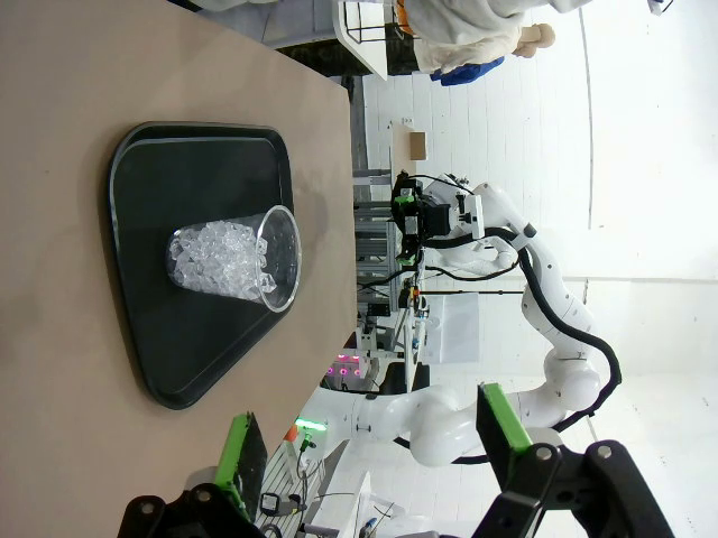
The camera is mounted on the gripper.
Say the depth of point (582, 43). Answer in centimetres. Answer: 280.8
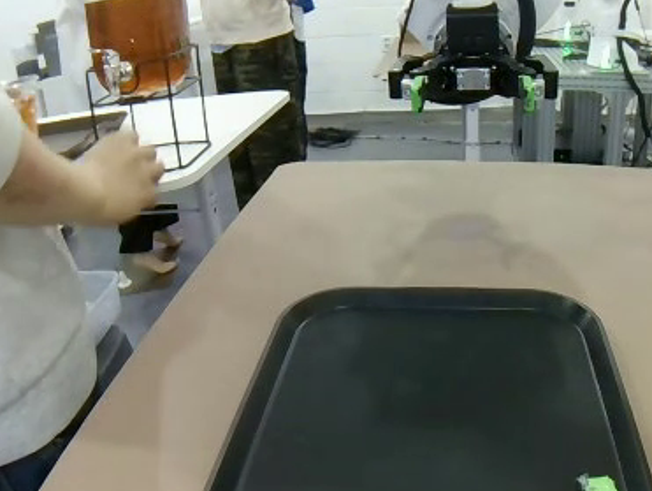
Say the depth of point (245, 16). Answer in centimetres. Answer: 216.6
